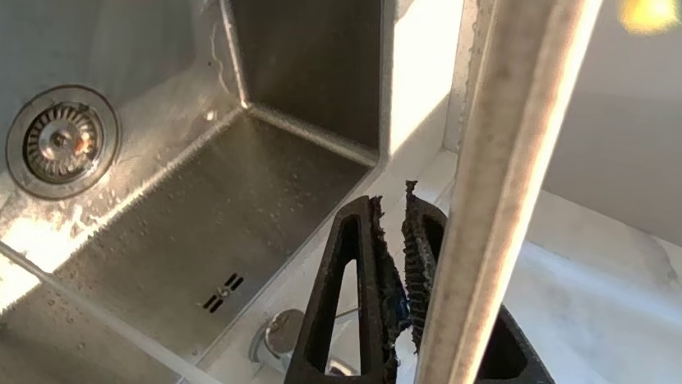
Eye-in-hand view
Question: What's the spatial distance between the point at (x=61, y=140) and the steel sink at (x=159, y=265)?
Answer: That's roughly 15.5 cm.

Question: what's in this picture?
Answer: A wrist or gripper camera view of a wet stainless steel sink beside a pale countertop, with black gripper fingers and a blurry light-coloured bar close to the camera.

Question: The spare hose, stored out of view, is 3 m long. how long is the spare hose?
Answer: 3 m

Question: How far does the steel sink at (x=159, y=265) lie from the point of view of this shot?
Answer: The depth is 55.9 cm.

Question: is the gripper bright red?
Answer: no, it's black

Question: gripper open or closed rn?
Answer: nearly closed, small gap at the tips

